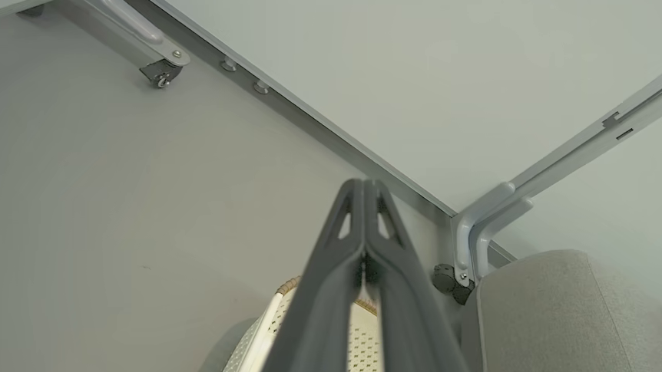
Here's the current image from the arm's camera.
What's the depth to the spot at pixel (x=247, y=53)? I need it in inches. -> Roughly 33.4 inches.
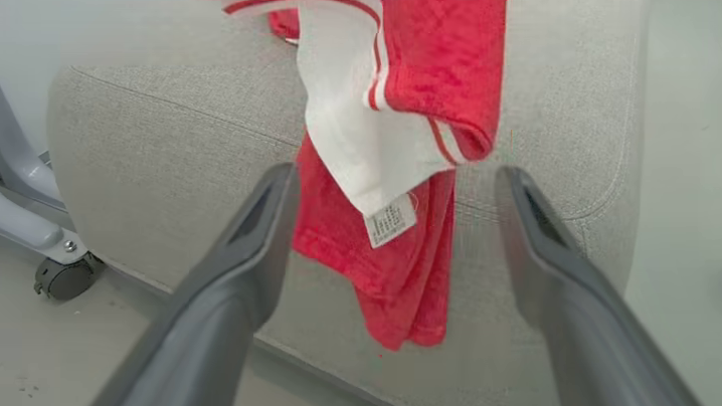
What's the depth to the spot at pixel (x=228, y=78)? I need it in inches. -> Roughly 16.9 inches.
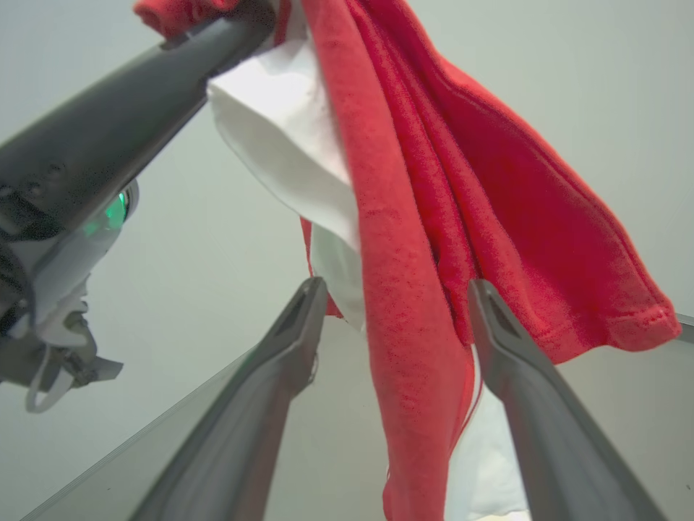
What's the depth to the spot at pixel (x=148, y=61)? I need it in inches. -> Roughly 4.1 inches.
